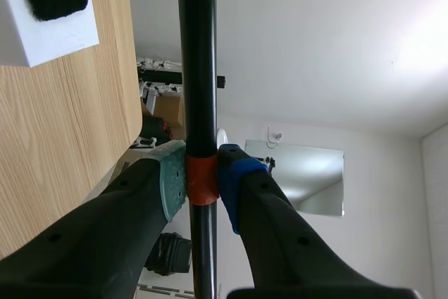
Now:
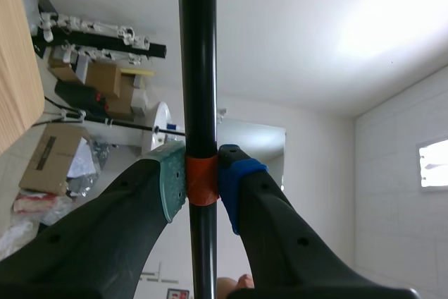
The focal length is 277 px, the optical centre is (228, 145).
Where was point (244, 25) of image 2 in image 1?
[297, 53]
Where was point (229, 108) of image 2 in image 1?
[284, 133]
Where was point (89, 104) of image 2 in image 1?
[156, 133]
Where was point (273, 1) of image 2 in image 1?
[326, 28]
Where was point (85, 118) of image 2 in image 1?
[156, 144]
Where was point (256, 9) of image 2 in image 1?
[309, 37]
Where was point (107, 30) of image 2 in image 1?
[174, 67]
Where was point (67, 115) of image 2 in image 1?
[141, 141]
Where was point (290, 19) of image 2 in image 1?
[343, 43]
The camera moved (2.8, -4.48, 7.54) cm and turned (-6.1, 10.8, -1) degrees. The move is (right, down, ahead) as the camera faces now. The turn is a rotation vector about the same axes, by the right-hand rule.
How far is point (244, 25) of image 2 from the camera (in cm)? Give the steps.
In image 1: (297, 53)
Lens distortion: small
Corrected for the turn = (297, 53) rotated by (6.1, -10.8, 1) degrees = (247, 23)
Disparity in x = 247 − 244 = 3 px, too small to triangulate
Estimated depth ≈ 160.0 cm
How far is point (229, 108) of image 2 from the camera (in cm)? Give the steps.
In image 1: (284, 133)
Lens distortion: small
Corrected for the turn = (284, 133) rotated by (6.1, -10.8, 1) degrees = (232, 104)
Disparity in y = 104 − 108 = -4 px, too small to triangulate
Estimated depth ≈ 253.8 cm
